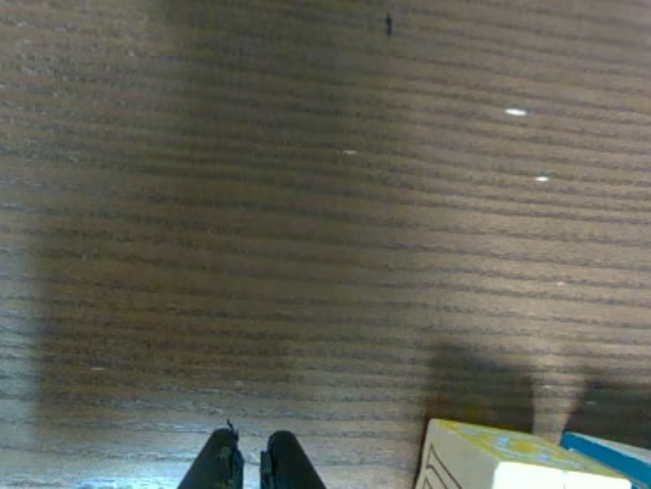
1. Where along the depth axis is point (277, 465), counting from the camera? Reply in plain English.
The distance from the camera to point (277, 465) is 78 millimetres.
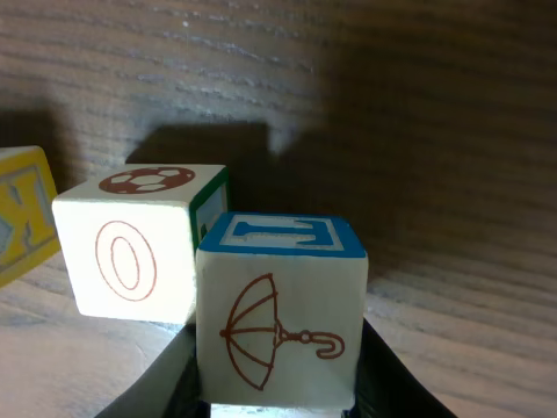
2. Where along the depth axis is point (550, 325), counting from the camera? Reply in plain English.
The distance from the camera to point (550, 325) is 103 millimetres.
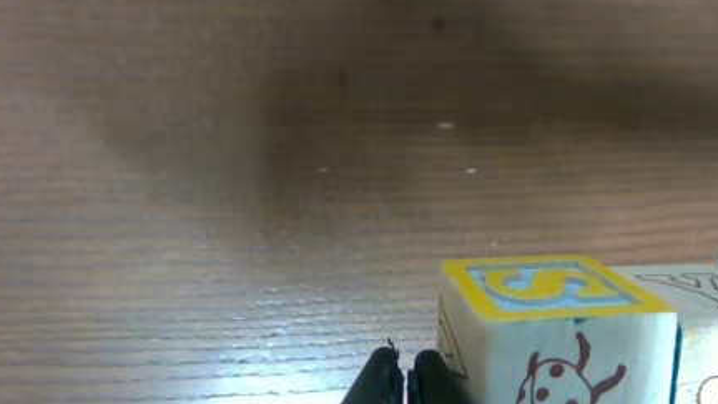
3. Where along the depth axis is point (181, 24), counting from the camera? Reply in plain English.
The distance from the camera to point (181, 24) is 175 millimetres.
